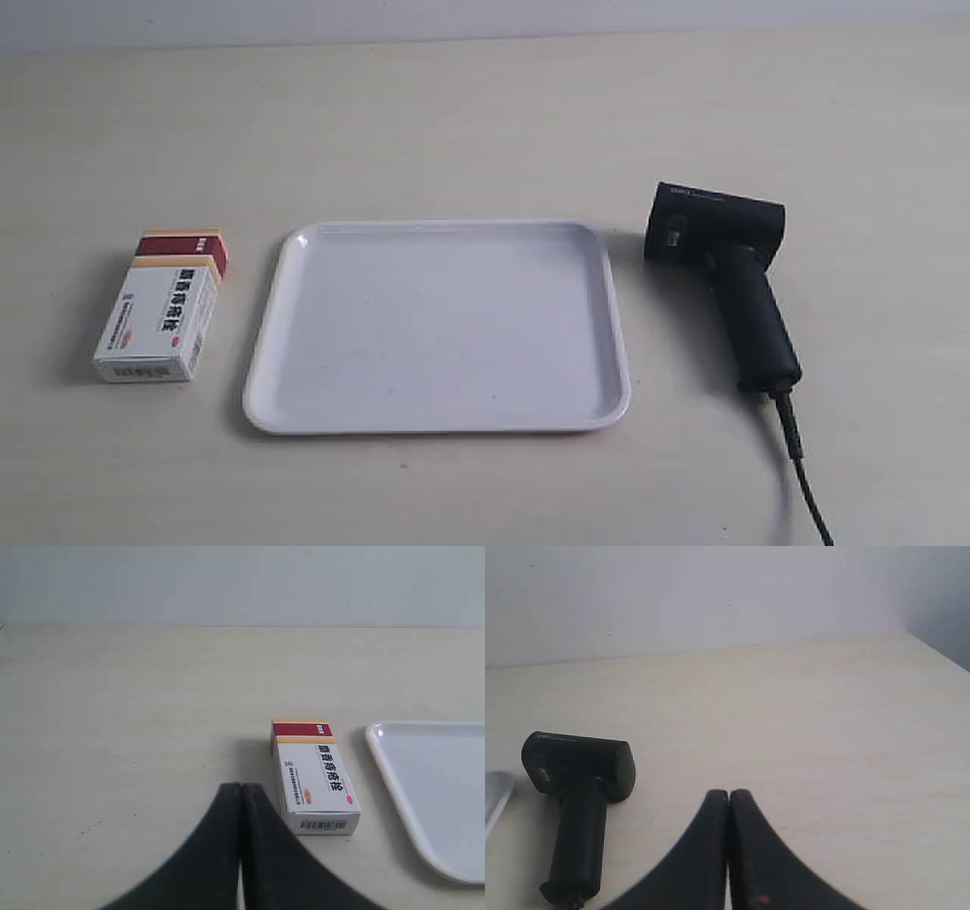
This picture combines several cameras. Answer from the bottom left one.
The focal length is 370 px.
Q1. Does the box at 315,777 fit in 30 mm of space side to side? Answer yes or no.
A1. No.

